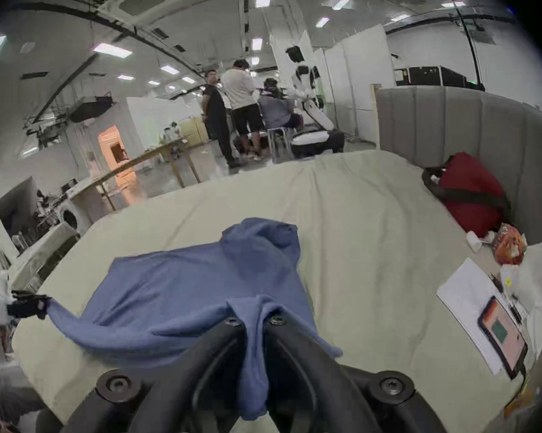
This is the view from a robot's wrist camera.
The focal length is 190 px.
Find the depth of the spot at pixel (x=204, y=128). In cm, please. approx. 701.6 cm
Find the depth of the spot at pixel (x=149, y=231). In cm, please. approx. 64.7 cm
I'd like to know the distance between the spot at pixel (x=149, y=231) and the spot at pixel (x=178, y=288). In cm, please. approx. 41.5 cm
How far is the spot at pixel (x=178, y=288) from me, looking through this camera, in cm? approx. 36.1 cm
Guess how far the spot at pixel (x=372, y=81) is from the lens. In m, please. approx. 1.969 m
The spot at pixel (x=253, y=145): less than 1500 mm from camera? nope
